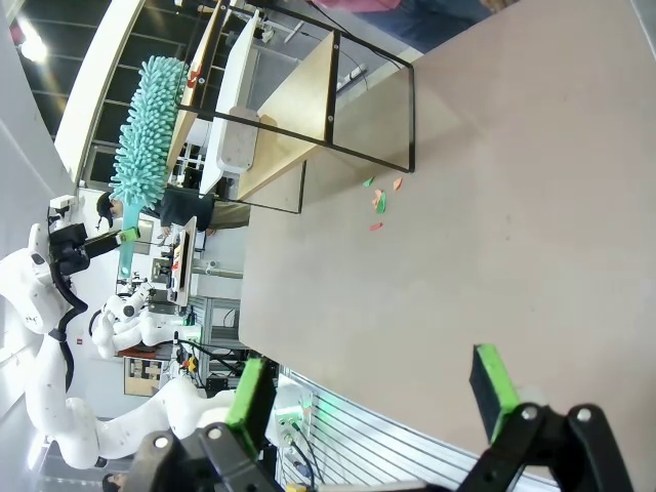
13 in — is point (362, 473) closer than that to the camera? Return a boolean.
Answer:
False
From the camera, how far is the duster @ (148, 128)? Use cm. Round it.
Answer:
57 cm
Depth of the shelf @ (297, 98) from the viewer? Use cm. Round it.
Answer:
58 cm
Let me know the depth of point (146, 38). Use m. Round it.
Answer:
4.22 m
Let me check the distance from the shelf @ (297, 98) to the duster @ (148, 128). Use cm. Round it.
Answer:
27 cm
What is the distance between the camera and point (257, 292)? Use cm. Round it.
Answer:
109 cm
